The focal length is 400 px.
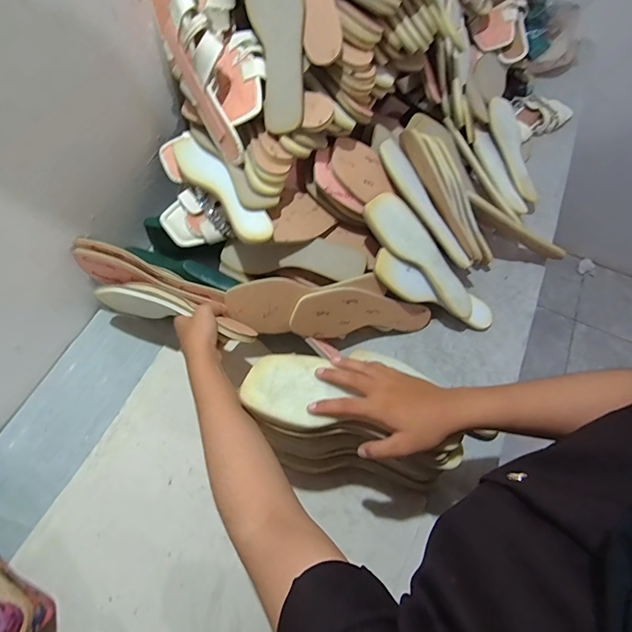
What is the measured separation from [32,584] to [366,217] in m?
0.658

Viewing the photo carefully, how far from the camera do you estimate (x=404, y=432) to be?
39.8 cm

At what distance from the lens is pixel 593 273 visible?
5.223 feet

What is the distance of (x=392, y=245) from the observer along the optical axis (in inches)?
23.83

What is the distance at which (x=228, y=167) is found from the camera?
1.976 feet

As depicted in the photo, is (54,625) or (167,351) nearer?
(54,625)

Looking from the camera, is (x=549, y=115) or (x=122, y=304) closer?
(x=122, y=304)

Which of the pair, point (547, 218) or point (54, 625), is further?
point (547, 218)

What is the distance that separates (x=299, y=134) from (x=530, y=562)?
20.98 inches

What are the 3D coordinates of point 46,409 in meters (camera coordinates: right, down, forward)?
(-0.406, 0.140, 0.603)

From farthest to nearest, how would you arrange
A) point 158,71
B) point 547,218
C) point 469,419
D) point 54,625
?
1. point 547,218
2. point 158,71
3. point 54,625
4. point 469,419

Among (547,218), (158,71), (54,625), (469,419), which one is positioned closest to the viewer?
(469,419)

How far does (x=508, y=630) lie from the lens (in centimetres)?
20.2

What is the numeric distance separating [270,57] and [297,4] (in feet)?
0.225

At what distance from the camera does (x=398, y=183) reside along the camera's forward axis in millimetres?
617

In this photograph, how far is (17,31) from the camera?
15.90 inches

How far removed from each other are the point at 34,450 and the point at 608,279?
1886 mm

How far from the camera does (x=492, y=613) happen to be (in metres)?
0.215

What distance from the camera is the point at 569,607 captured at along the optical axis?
0.642 ft

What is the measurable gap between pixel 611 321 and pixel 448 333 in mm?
1204

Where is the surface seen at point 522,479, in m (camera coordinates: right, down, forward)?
(0.155, 0.124, 0.302)

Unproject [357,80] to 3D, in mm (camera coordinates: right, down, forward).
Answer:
(58, -327, 555)

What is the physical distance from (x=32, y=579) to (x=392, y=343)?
0.587 meters
